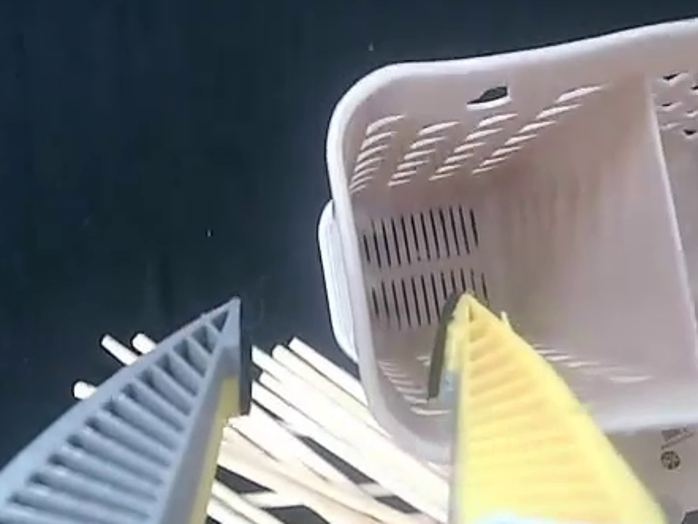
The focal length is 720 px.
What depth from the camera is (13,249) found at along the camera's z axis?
0.935 feet

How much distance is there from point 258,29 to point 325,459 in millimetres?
177

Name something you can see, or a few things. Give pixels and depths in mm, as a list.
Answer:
- chopsticks (311, 480): 278 mm

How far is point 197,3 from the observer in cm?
29.6

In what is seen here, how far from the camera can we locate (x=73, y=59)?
29.0 cm

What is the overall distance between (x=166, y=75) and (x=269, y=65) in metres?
0.04

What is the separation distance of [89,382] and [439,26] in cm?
20.5

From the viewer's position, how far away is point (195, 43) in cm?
29.5

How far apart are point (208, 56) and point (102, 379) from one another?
0.453 feet

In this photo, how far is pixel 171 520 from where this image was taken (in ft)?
0.29

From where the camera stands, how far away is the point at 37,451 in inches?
3.58

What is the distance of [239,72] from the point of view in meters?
0.29

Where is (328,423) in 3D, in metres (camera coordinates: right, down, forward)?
(-0.008, 0.063, 0.285)

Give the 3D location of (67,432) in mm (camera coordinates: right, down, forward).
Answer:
(-37, 22, 95)

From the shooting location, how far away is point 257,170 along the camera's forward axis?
0.962 ft
